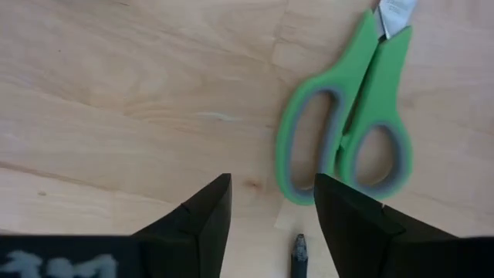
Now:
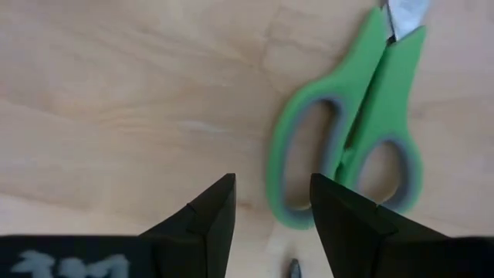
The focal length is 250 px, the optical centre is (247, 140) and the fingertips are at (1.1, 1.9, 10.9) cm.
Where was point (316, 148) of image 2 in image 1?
[318, 134]
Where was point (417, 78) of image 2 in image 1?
[405, 73]
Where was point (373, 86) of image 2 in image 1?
[367, 79]
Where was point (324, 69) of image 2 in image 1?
[324, 65]
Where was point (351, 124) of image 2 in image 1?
[349, 112]
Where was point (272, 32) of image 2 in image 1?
[279, 32]
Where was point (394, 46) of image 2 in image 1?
[384, 44]
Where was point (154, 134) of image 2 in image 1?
[176, 124]
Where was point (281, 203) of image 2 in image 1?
[288, 182]
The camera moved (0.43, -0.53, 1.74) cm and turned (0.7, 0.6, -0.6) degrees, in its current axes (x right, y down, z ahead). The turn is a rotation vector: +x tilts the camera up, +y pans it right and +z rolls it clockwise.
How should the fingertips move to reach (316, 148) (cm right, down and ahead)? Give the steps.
Same point in image 1: (318, 134)
Lens distortion: small
Without the rotation = (318, 134) rotated by (-0.7, -0.6, 0.6) degrees = (315, 138)
Shift in y = 138 − 148 = -10 px
Pixels from centre = 138 − 140 = -2 px
Depth = (focal length × move down − pixels from centre × move ahead) ÷ shift = (250 × (-0.53) − (-2) × 1.74) ÷ (-10) = (-132.5 − (-3.48)) ÷ (-10) = -129.02 ÷ (-10) = 12.9 cm
Right of the camera = (x − centre x) × depth ÷ focal length = (316 − 247) × 12.9 ÷ 250 = 3.6 cm
Down from the camera = (y − centre y) × depth ÷ focal length = (148 − 140) × 12.9 ÷ 250 = 0.4 cm
Offset = (right, down, depth) − fingertips = (3.6, 0.4, 12.9) − (1.1, 1.9, 10.9) = (2.5, -1.5, 2.0) cm
Between the fingers? no
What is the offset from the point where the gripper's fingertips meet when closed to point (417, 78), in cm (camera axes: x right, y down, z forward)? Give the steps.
Same point in image 1: (405, 73)
Lens distortion: small, but the point shifts too little to triangulate reliably
Depth by eye ≈ 11.3 cm
Right of the camera ≈ 7.8 cm
Down from the camera ≈ -2.9 cm
Offset = (right, down, depth) − fingertips = (7.8, -2.9, 11.3) − (1.1, 1.9, 10.9) = (6.7, -4.8, 0.4) cm
Between the fingers? no
